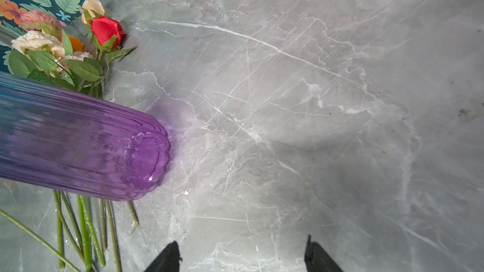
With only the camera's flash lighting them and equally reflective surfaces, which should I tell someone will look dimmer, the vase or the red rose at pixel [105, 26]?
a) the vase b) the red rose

b)

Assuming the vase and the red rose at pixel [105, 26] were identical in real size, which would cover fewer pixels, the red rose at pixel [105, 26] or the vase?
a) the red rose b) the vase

a)

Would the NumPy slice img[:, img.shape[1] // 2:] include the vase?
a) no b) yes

a)

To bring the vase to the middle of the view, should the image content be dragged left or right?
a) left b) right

b)

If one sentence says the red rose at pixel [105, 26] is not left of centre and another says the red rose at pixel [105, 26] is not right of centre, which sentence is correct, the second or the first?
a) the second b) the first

a)

